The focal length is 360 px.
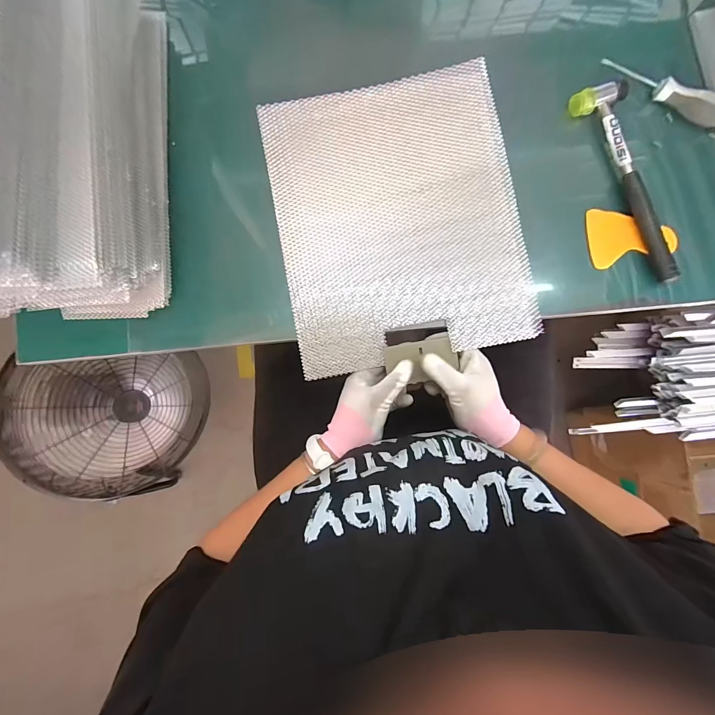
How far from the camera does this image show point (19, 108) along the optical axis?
27.8 centimetres

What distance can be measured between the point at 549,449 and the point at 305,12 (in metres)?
0.69

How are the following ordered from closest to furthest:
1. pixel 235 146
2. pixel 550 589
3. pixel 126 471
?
1. pixel 550 589
2. pixel 235 146
3. pixel 126 471

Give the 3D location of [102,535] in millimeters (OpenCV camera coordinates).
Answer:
(-1070, 747, 1504)

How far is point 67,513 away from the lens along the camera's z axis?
56.98 inches

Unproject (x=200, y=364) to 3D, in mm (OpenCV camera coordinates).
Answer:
(-438, 20, 1002)

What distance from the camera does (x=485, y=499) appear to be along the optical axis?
0.936ft

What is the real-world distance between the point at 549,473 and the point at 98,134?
0.55 metres

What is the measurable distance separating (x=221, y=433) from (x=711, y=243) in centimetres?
110.4

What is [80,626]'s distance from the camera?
1393 millimetres

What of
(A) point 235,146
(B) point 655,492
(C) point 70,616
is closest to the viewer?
(A) point 235,146

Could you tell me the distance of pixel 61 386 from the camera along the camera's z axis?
0.77 m

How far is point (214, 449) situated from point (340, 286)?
80.5cm

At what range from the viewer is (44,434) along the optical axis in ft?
2.45

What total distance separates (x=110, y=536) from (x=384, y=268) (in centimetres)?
176.9

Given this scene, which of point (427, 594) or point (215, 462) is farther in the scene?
point (215, 462)

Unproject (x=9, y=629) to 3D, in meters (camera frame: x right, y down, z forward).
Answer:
(-1.235, 0.965, 1.272)

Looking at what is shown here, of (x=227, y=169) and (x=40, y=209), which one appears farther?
(x=227, y=169)

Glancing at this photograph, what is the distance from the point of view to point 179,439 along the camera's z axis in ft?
3.17

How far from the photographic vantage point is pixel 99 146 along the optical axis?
318 millimetres

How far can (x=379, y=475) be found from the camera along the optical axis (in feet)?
0.97

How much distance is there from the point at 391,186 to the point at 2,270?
0.37 metres

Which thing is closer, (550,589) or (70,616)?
(550,589)
